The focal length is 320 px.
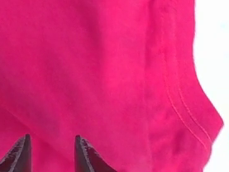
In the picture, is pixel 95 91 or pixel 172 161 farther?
pixel 172 161

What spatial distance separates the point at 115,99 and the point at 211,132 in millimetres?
84

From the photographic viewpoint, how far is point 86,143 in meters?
0.133

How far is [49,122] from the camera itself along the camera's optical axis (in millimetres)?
186

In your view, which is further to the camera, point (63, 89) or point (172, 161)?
point (172, 161)

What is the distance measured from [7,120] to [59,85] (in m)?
0.037

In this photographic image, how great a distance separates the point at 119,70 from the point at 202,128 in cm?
8.2

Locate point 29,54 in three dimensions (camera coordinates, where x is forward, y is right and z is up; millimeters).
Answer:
(175, -47, 17)

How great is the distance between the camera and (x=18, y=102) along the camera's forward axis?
0.571ft

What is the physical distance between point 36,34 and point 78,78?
37 mm

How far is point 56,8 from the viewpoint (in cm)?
18.1

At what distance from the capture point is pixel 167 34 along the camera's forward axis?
0.227 meters

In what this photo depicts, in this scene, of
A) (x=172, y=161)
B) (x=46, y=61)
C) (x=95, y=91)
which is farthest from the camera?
(x=172, y=161)

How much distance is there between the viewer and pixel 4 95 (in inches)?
6.67

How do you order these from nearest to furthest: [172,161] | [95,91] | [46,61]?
[46,61]
[95,91]
[172,161]

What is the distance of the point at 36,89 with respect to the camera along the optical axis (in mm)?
179

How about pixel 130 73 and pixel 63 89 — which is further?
pixel 130 73

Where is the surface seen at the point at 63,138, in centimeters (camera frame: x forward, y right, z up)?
(19.2, -3.1, -3.2)

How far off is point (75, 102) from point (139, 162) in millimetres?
67

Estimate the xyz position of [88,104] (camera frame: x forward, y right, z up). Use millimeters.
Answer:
(199, -17, -11)

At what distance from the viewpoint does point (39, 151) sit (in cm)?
18.5

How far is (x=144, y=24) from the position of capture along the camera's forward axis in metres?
0.218

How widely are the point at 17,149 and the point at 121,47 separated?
109 mm
